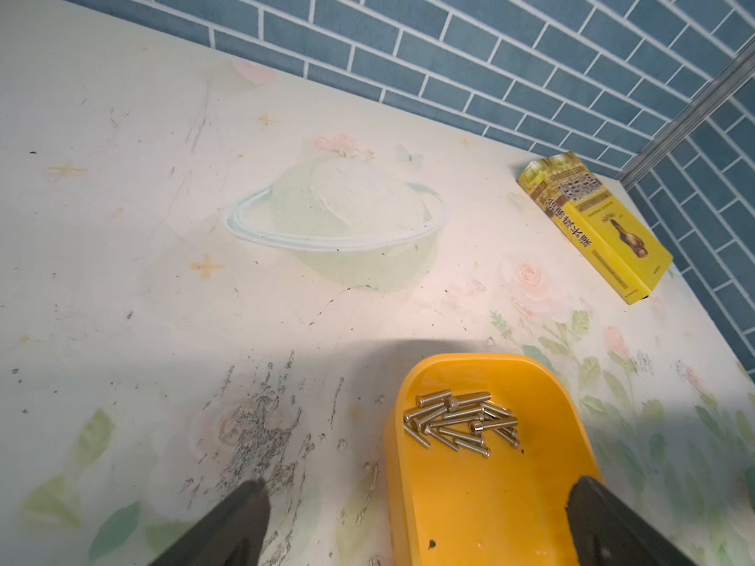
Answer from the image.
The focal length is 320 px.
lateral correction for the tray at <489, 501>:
right
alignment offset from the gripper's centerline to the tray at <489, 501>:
0.061 meters to the right, then 0.171 meters down
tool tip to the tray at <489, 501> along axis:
0.105 meters
